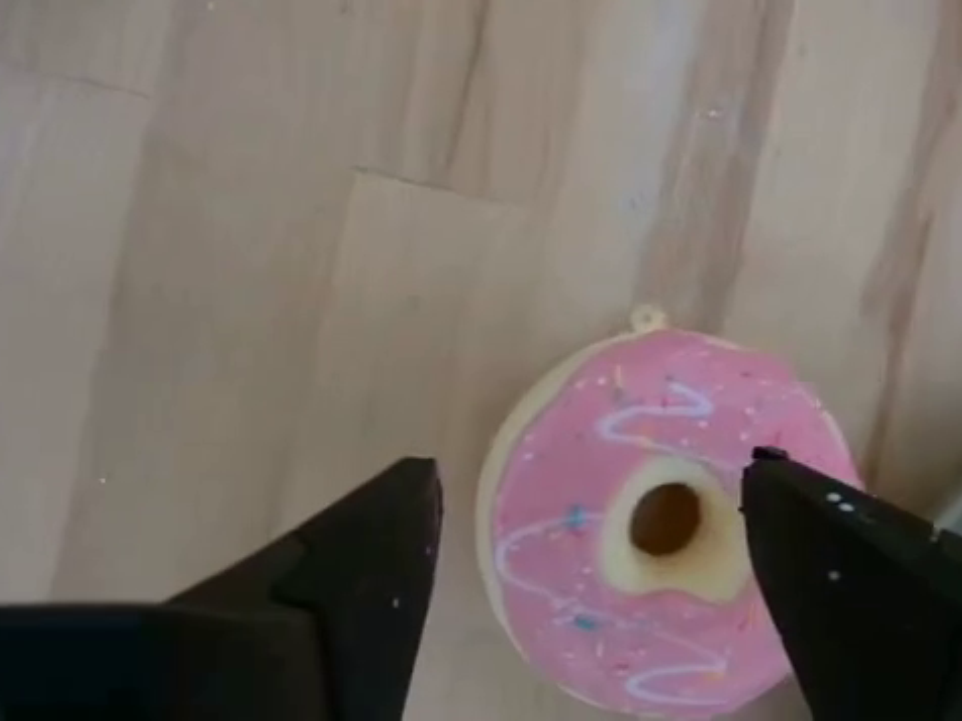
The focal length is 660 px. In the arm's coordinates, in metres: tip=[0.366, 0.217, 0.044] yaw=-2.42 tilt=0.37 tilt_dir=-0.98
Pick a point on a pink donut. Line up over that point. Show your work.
Pink donut: at (667, 528)
Spot straight below the gripper: (583, 461)
Offset right in the image: about 0.019 m
Offset up in the image: about -0.015 m
Image right, in the arm's axes = (cos(yaw), sin(yaw)) = (cos(-2.42), sin(-2.42)) = (-0.751, -0.661)
Image up, in the arm's axes = (-sin(yaw), cos(yaw)) = (0.661, -0.751)
Move = offset right * image right + offset up * image up = 0.019 * (-0.751, -0.661) + (-0.015) * (0.661, -0.751) = (-0.024, -0.001) m
Goal = tip + move = (0.366, 0.217) + (-0.024, -0.001) = (0.342, 0.216) m
Length of the move = sqrt((-0.024)^2 + (-0.001)^2) = 0.024 m
Lined up before moving (within 0.02 m)? 0.024 >= 0.02, so no
